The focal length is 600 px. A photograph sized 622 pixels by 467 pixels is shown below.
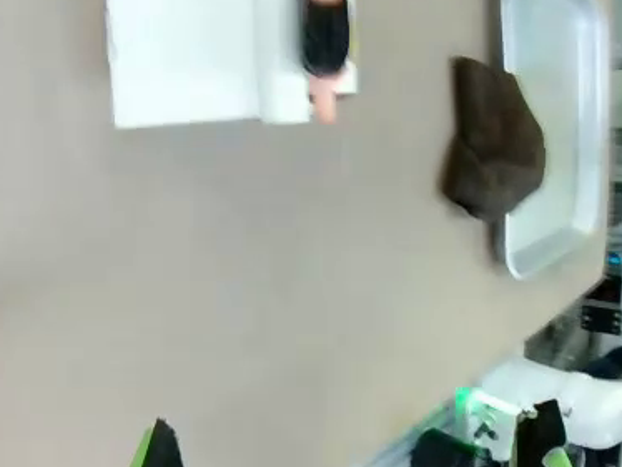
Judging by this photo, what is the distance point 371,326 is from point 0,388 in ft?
1.050

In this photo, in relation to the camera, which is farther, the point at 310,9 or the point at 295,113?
the point at 295,113

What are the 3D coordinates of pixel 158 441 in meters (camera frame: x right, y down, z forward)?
(-0.034, 0.047, 0.127)

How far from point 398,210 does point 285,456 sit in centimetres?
23.3

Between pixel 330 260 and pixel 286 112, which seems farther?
pixel 330 260

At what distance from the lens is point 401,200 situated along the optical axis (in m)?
0.532

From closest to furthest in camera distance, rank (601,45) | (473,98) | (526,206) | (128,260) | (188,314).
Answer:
(128,260)
(188,314)
(473,98)
(526,206)
(601,45)

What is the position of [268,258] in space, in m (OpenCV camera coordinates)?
(-0.030, 0.018, 0.431)

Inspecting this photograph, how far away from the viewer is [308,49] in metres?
0.246

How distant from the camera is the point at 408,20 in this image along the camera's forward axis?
0.508m

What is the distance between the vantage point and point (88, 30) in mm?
311

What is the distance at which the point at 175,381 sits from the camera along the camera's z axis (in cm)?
38.6

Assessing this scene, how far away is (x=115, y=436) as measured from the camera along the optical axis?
35.7cm

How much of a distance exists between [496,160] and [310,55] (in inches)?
14.40

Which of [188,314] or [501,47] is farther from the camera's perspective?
[501,47]

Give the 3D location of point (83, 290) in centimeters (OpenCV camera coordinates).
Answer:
(-13.1, 3.3, 33.2)

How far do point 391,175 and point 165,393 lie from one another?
264 mm

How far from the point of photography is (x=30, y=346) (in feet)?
1.021

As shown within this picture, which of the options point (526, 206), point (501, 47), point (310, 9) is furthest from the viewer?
point (526, 206)

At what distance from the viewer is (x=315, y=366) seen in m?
0.481

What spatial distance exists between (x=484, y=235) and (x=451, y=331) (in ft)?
0.369

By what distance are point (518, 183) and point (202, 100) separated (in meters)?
0.364

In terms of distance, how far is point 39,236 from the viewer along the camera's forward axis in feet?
1.014
